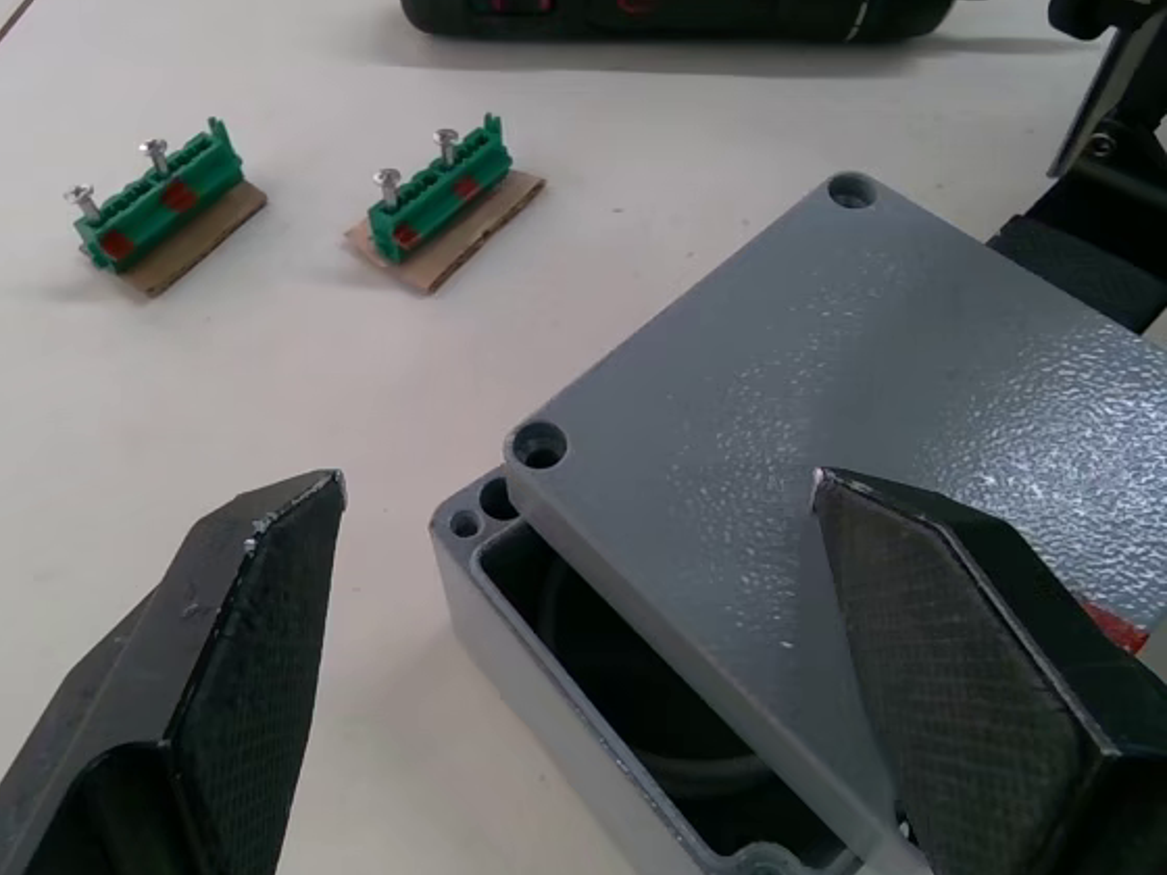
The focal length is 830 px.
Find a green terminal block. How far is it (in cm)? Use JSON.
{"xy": [428, 203], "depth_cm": 20.6}
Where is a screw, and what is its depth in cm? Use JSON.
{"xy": [386, 178], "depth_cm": 19.6}
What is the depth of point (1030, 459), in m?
0.110
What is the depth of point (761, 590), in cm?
10.2
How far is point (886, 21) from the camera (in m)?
0.246
